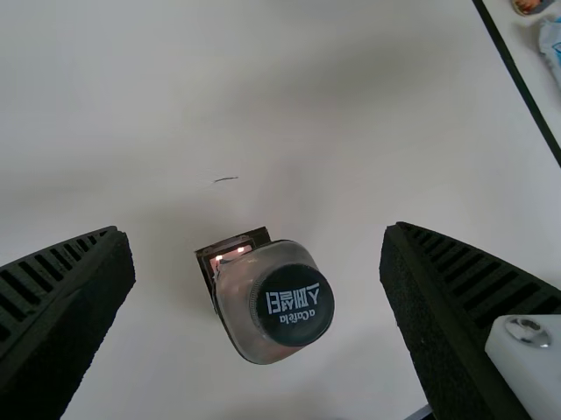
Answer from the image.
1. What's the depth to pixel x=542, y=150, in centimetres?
about 42.6 cm
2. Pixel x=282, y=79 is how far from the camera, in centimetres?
about 36.9 cm
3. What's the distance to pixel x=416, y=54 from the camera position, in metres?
about 0.415 m
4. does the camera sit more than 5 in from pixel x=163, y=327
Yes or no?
yes
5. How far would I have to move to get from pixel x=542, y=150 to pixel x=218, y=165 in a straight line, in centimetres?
about 40.2 cm
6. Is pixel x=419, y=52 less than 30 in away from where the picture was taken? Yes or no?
yes
